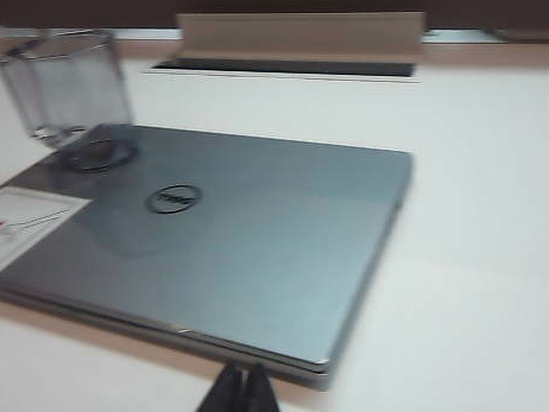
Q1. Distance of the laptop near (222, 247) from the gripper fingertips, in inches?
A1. 10.2

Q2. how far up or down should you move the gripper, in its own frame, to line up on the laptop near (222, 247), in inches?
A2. down: 5.6

